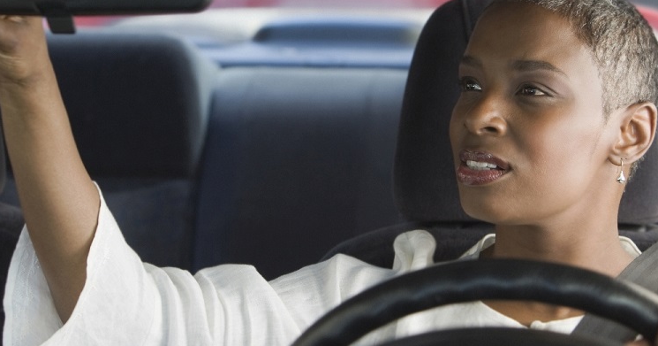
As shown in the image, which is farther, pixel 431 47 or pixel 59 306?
pixel 431 47

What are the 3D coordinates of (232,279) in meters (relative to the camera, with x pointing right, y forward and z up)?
(-0.12, 1.52, -0.14)

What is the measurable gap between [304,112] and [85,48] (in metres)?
0.49

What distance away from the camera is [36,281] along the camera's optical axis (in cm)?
136

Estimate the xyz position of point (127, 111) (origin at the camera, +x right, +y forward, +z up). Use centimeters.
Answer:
(-42, 248, 13)

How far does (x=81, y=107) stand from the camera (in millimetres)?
2485

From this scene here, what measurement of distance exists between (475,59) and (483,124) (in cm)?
13

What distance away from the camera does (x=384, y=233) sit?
1737 millimetres

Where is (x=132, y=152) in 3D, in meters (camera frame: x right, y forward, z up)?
(-0.41, 2.47, 0.04)

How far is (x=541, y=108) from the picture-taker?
142 cm

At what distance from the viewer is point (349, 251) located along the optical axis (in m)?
1.71

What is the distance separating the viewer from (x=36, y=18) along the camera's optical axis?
3.95ft

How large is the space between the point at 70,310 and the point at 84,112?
1187 mm

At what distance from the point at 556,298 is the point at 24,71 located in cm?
64

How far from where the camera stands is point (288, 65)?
2.97 m

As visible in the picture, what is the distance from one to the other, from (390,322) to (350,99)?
5.53ft

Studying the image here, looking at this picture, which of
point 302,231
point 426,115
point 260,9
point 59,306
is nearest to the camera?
point 59,306

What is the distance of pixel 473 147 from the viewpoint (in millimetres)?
1411

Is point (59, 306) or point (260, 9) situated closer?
point (59, 306)

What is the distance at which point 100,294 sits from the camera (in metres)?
1.33

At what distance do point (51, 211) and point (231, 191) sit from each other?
114 cm

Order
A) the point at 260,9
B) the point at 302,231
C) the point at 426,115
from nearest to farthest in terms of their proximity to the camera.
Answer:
the point at 426,115
the point at 302,231
the point at 260,9

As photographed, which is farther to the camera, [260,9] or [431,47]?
[260,9]
